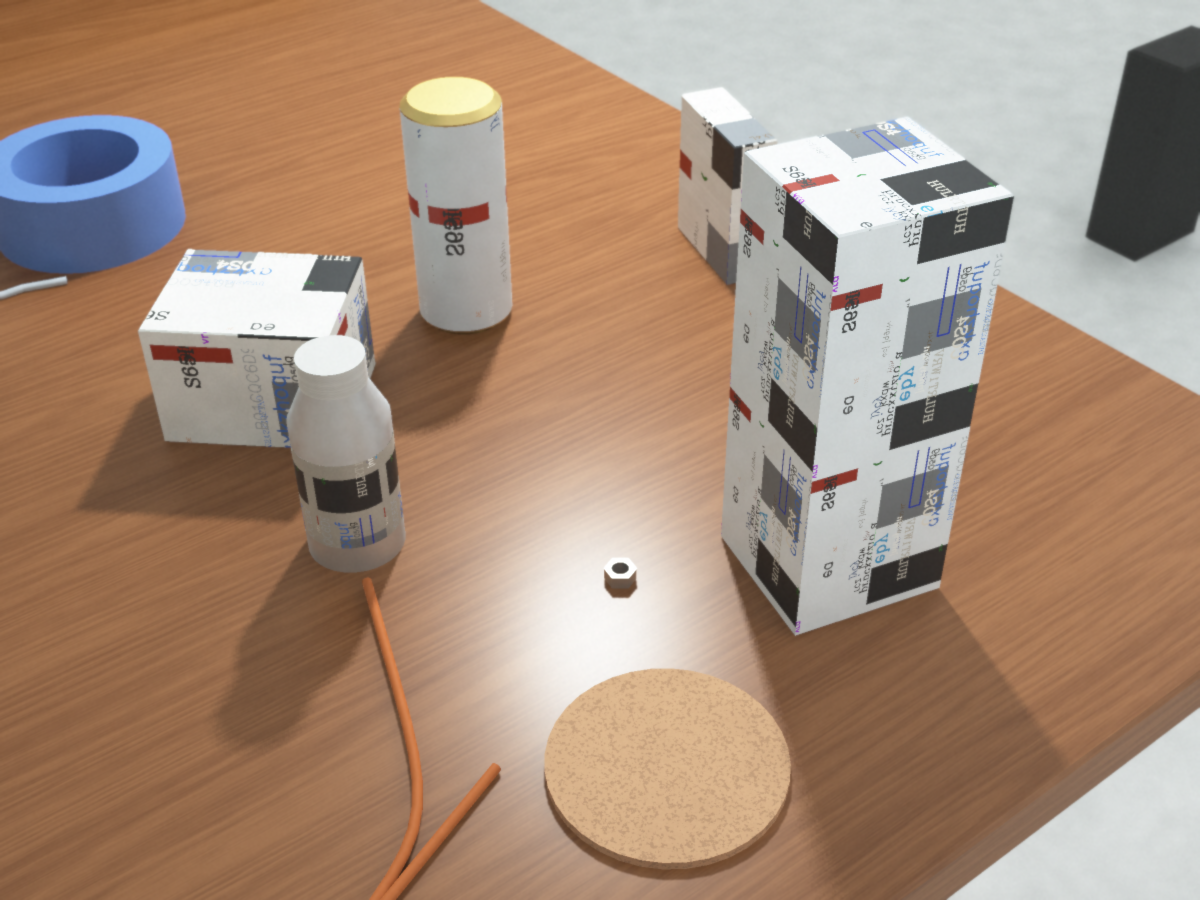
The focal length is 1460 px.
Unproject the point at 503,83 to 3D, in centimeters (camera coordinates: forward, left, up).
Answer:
(108.2, 7.2, 27.2)

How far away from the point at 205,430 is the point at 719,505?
0.863ft

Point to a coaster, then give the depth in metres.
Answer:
(667, 768), 0.574 metres

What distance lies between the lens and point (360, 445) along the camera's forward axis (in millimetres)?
627

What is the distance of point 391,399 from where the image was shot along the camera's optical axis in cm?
77.4

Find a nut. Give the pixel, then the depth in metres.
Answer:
(620, 568), 0.666 metres

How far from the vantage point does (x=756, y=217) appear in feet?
1.86

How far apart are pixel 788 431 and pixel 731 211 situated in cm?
27.2

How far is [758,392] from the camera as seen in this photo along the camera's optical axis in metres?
0.61

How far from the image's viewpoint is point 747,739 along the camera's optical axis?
58.6 cm

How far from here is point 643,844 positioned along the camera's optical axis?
54.6 cm

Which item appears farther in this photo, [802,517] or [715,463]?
[715,463]

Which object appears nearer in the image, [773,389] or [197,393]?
[773,389]

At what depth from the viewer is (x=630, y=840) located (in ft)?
1.80

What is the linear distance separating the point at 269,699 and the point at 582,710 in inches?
5.18

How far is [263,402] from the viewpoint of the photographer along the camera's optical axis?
2.376 feet

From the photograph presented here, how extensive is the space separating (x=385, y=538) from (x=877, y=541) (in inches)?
8.71

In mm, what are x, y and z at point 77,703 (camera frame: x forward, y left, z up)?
(608, 218, -106)

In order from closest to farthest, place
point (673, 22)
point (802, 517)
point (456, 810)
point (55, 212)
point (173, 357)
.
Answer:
point (456, 810), point (802, 517), point (173, 357), point (55, 212), point (673, 22)
